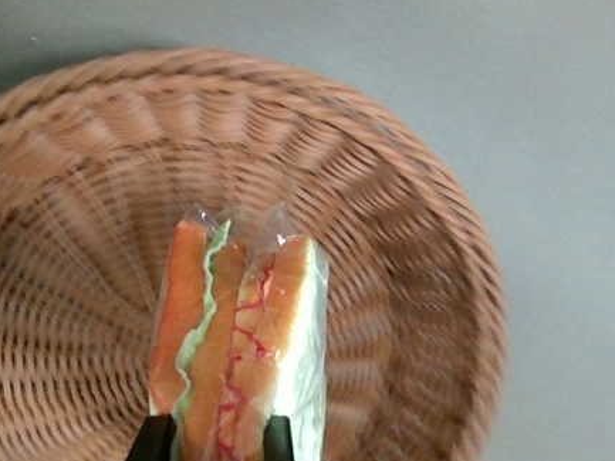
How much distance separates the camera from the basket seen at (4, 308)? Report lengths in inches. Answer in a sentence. The basket seen at (4, 308) sits about 9.5 in away.
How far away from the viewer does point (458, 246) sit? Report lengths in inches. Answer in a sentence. It's roughly 9.9 in from the lens.
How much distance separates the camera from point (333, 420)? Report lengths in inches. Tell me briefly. Looks like 11.8 in.
